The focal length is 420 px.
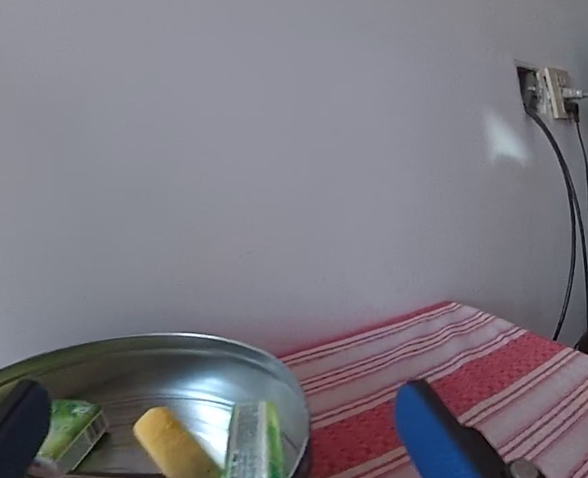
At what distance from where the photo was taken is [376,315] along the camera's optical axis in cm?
46.3

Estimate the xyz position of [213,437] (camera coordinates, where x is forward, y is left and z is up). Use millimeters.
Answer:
(277, 55, -145)

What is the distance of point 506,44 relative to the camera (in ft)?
1.675

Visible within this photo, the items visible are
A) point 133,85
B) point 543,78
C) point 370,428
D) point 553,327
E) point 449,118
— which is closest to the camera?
point 370,428

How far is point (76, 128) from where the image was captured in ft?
1.012

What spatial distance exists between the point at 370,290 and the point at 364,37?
0.893ft

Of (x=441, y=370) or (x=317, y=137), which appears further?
(x=317, y=137)

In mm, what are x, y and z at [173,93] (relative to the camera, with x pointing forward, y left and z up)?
(338, 101, 127)

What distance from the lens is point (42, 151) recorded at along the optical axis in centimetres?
29.9

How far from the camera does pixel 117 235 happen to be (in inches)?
13.26

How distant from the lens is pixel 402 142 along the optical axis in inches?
17.43

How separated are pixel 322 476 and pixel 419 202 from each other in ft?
1.055

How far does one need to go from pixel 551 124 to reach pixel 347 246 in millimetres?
444

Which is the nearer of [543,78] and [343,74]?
[343,74]

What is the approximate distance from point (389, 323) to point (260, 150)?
0.238 meters

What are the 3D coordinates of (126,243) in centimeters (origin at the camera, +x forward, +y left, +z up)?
(34.1, 14.4, -0.3)

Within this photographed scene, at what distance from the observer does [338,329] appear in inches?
17.52

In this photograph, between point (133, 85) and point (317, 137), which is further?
point (317, 137)

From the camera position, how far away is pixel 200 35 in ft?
1.110

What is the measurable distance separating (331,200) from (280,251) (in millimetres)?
73

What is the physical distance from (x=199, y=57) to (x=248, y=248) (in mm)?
182

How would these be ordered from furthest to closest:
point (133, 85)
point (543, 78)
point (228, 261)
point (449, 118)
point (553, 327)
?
point (553, 327)
point (543, 78)
point (449, 118)
point (228, 261)
point (133, 85)

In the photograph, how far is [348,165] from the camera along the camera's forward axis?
418mm
